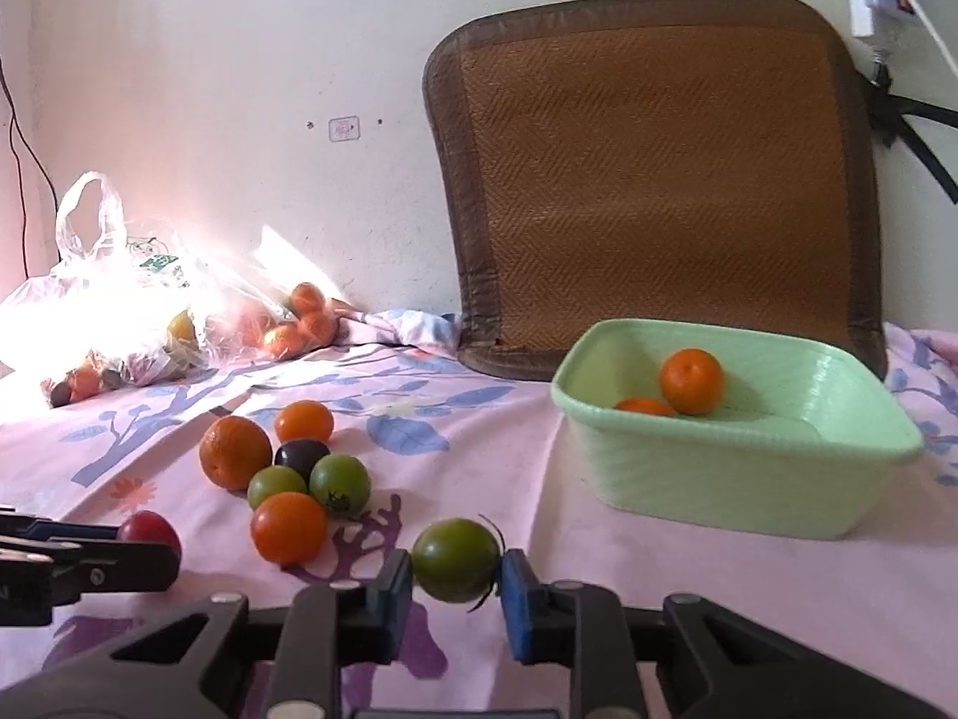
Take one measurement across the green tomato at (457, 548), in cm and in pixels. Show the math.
Real size ≈ 2.4 cm
Opposite edges: (444, 602), (465, 518)
Apparent size = √((465 - 444)² + (602 - 518)²) = 87 px
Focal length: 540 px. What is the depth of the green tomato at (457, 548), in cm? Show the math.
Depth = focal length · real size / apparent size = 540 · 2.4 / 87 = 14.9 cm
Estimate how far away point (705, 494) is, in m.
0.206
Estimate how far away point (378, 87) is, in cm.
42.9
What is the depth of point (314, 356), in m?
0.478
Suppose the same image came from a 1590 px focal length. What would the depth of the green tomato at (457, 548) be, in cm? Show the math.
Depth = focal length · real size / apparent size = 1590 · 2.4 / 87 = 43.9 cm
